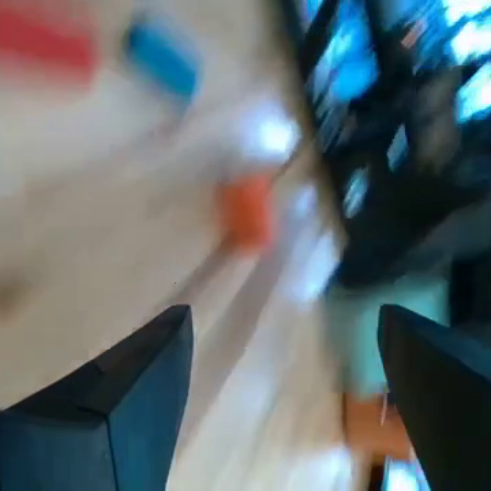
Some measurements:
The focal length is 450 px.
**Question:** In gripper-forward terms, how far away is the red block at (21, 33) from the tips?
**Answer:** 13.9 cm

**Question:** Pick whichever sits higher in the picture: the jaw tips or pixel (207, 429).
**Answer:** The jaw tips

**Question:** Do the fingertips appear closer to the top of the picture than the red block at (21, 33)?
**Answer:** No

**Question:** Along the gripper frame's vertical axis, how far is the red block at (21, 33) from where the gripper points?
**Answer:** Up by 7.8 cm

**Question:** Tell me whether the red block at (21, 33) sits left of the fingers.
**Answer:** Yes

